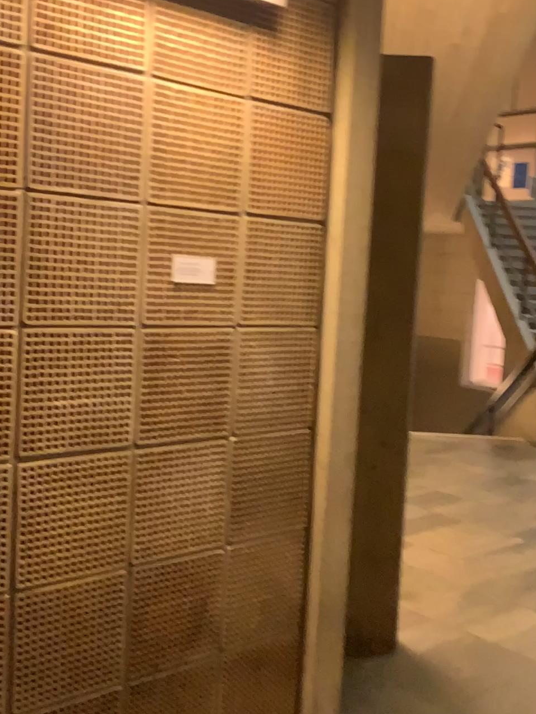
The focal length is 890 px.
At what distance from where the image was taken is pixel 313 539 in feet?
7.29

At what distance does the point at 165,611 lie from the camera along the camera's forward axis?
6.47ft

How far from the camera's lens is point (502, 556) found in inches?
183

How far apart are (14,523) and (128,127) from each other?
80 centimetres

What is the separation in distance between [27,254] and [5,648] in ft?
2.47

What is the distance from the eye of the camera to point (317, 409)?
2191 millimetres

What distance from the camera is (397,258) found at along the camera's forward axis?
11.0 ft

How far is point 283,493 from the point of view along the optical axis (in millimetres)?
2164

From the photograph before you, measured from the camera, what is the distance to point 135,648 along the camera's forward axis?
1.93 metres

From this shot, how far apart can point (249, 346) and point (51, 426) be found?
50 centimetres

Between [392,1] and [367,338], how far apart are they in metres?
2.39

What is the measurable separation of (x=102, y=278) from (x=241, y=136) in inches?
18.1

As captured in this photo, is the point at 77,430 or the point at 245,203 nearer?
the point at 77,430

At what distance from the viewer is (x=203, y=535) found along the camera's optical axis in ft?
6.63

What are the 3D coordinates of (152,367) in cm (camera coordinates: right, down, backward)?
(-24, 2, -188)

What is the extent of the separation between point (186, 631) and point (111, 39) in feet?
4.16

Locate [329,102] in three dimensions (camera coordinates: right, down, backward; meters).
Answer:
(0.15, -0.61, -2.11)

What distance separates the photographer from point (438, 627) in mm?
3715

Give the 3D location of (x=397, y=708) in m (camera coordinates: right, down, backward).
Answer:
(0.44, 1.18, -3.01)
